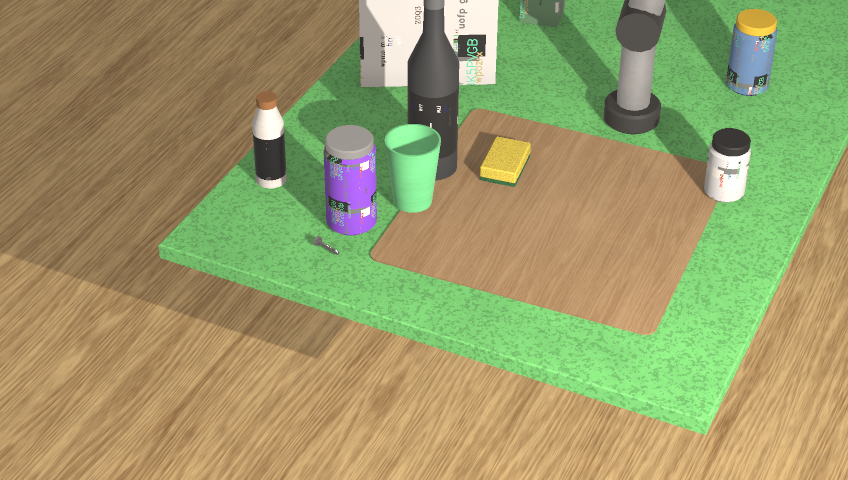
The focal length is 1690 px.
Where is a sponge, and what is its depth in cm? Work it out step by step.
Location: (505, 161)
Edge pixels: (485, 157), (525, 165)
Size in pixels = sqrt((525 - 485)^2 + (165 - 157)^2) = 41 px
True size ≈ 6.2 cm
Depth = focal length * true size / size in pixels = 1690 * 6.2 / 41 = 255.6 cm
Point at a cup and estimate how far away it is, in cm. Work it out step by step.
Location: (412, 165)
Edge pixels: (413, 124), (413, 212)
Size in pixels = 212 - 124 = 88 px
True size ≈ 12.9 cm
Depth = focal length * true size / size in pixels = 1690 * 12.9 / 88 = 247.7 cm
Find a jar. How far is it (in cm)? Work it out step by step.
Location: (350, 180)
Edge pixels: (349, 125), (351, 235)
Size in pixels = sqrt((351 - 349)^2 + (235 - 125)^2) = 110 px
True size ≈ 16.2 cm
Depth = focal length * true size / size in pixels = 1690 * 16.2 / 110 = 248.9 cm
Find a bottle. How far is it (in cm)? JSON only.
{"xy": [269, 142], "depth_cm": 249.4}
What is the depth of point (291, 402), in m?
3.49
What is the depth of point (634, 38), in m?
2.56
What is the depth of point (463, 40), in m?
2.72
